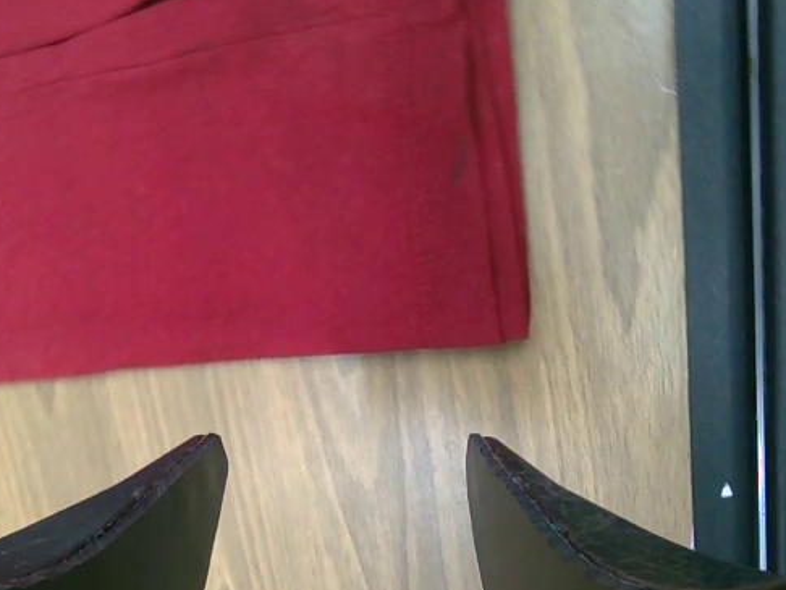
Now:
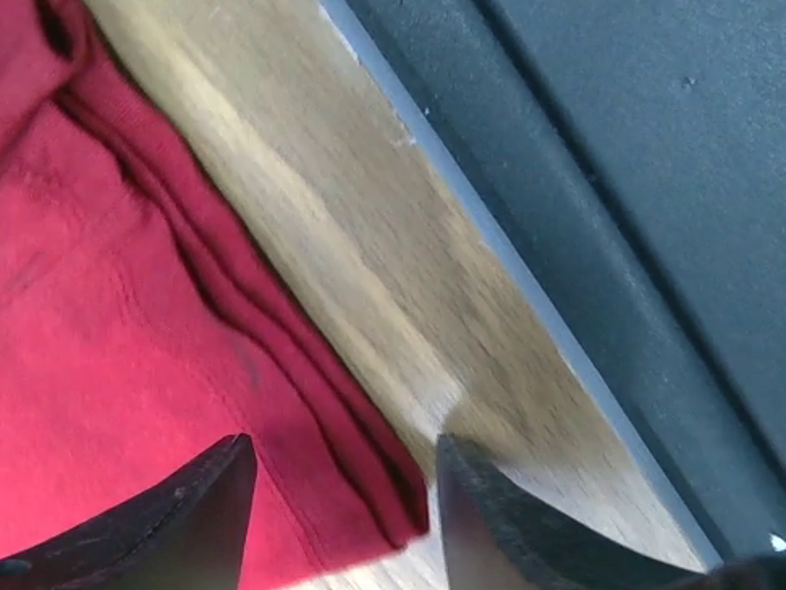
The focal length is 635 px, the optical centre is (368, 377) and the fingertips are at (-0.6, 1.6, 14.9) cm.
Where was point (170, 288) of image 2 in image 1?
[443, 74]
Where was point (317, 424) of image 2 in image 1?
[487, 226]
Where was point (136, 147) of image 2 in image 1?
out of view
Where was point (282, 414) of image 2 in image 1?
[461, 209]
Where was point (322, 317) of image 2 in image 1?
[532, 162]
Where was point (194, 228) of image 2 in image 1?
[483, 46]
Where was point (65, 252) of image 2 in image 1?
[361, 17]
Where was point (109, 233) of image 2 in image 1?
[411, 17]
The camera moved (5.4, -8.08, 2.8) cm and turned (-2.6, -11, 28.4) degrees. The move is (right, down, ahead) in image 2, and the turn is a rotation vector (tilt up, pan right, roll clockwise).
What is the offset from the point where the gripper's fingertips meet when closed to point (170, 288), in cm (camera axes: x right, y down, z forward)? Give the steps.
Same point in image 1: (443, 74)
Lens distortion: small
Corrected for the turn = (443, 74) rotated by (2.6, 11, -28.4) degrees = (399, 3)
Parallax in y = 3 - 288 = -285 px
Pixels from centre = 3 - 377 = -374 px
Depth = (focal length × move down - pixels from centre × move ahead) / parallax = (635 × (-8.08) - (-374) × 2.8) / (-285) = (-5130.8 - (-1047.2)) / (-285) = -4083.6 / (-285) = 14.3 cm
Right of the camera = (x - centre x) × depth / focal length = (170 - 368) × 14.3 / 635 = -4.5 cm
Down from the camera = (y - centre y) × depth / focal length = (288 - 377) × 14.3 / 635 = -2.0 cm
Offset = (right, down, depth) - fingertips = (-4.5, -2.0, 14.3) - (-0.6, 1.6, 14.9) = (-3.9, -3.6, -0.6) cm
Between the fingers? no
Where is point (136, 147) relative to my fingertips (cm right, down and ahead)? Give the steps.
Same point in image 1: out of view, so can't triangulate
Estimated depth ≈ 14.1 cm
Right of the camera = (x - centre x) × depth / focal length = (136 - 368) × 14.1 / 635 = -5.2 cm
Down from the camera = (y - centre y) × depth / focal length = (147 - 377) × 14.1 / 635 = -5.1 cm
Offset = (right, down, depth) - fingertips = (-5.2, -5.1, 14.1) - (-0.6, 1.6, 14.9) = (-4.6, -6.7, -0.8) cm
Between the fingers? no
